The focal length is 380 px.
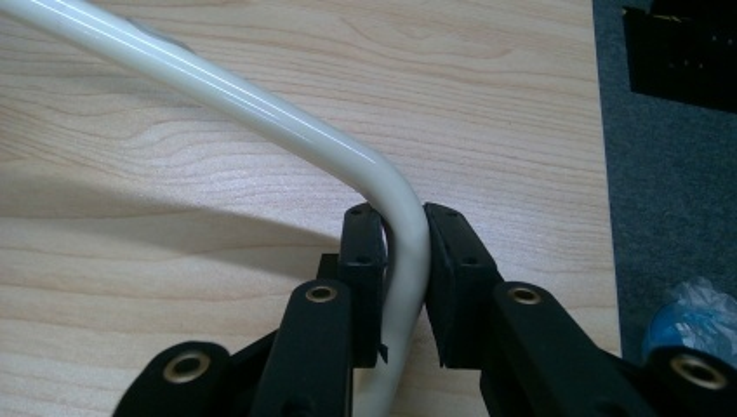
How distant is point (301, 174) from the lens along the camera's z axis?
140mm

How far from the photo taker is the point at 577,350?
0.06 meters

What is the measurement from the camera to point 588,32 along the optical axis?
179mm

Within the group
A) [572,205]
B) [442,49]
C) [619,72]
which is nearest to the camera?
[572,205]

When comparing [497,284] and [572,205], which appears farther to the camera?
[572,205]

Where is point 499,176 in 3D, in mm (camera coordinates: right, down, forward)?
(51, -12, 145)

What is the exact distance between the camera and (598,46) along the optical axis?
108.7 centimetres

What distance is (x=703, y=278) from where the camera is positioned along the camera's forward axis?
24.26 inches

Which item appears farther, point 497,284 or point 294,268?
point 294,268

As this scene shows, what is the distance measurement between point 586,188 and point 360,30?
116mm

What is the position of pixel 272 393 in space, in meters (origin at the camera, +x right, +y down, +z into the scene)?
(-0.012, 0.024, 0.048)

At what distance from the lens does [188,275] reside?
0.12 meters

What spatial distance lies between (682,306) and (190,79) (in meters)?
0.74

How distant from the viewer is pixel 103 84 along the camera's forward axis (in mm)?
151

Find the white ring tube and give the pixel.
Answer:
(287,131)

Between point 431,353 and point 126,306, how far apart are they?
0.10m

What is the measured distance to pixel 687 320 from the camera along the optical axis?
0.56 metres

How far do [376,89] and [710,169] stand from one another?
1.17 meters
